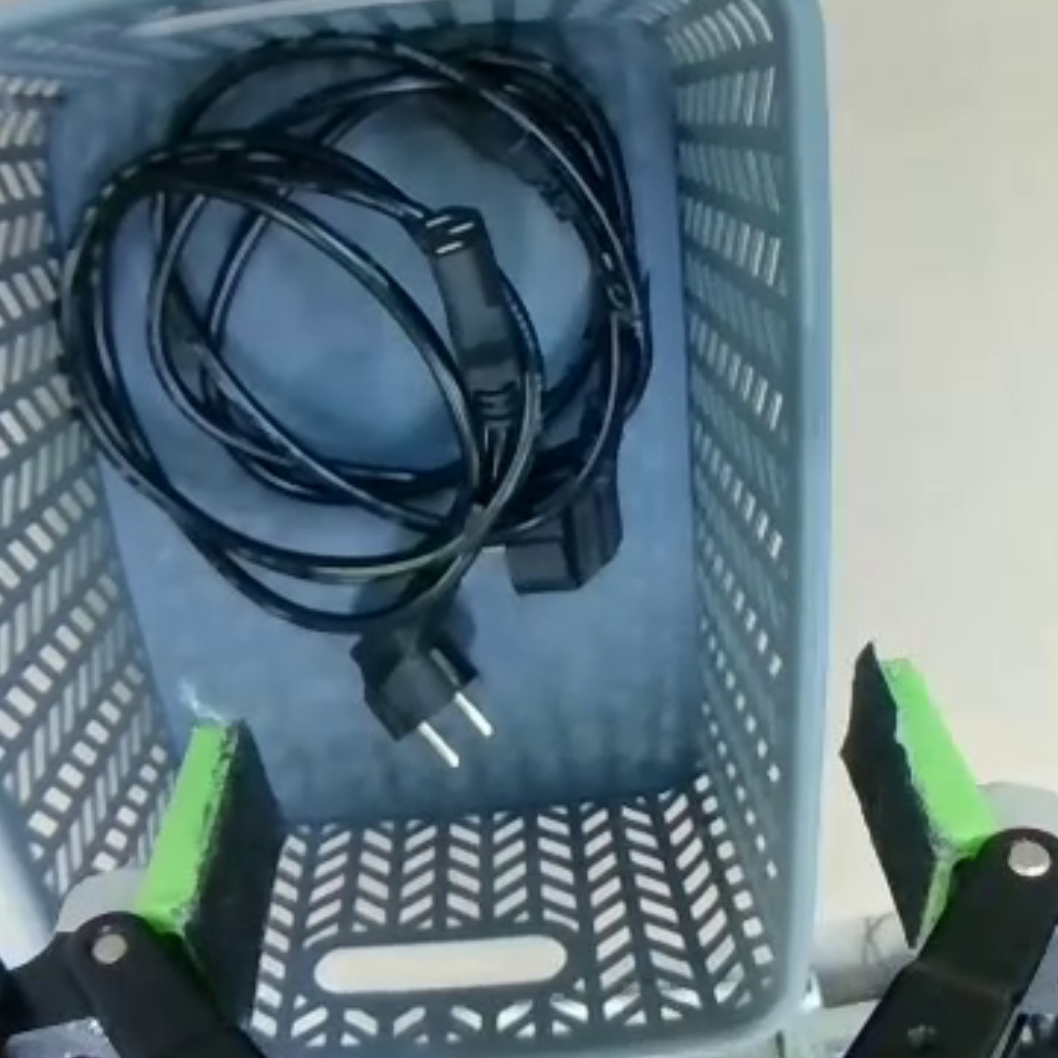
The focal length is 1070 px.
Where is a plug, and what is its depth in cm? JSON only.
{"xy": [415, 671], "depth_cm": 35.7}
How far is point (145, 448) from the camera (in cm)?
33.2
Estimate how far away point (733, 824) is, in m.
0.354
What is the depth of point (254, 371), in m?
0.338
